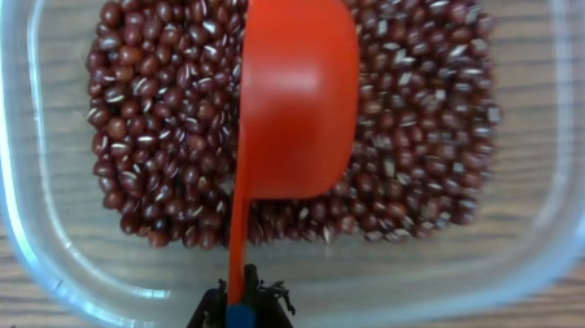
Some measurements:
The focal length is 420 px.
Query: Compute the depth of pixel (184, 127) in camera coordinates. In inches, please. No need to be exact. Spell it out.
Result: Five inches.
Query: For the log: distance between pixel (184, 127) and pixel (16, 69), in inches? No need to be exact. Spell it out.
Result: Three inches.
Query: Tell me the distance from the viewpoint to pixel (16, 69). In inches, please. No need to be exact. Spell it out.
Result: Six inches.
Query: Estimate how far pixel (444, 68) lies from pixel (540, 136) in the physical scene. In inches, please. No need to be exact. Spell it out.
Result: Three inches.
